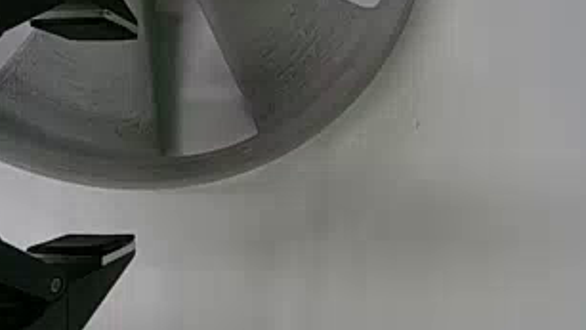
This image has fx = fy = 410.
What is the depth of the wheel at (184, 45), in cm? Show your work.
Physical size ≈ 19.6 cm
Endpoints: (14, 45), (392, 45)
Apparent size = 392 - 14 = 378 px
Depth = focal length * physical size / apparent size = 410 * 19.6 / 378 = 21.3 cm
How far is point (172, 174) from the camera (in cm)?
19.9
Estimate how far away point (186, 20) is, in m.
0.239
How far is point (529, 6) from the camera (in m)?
0.273
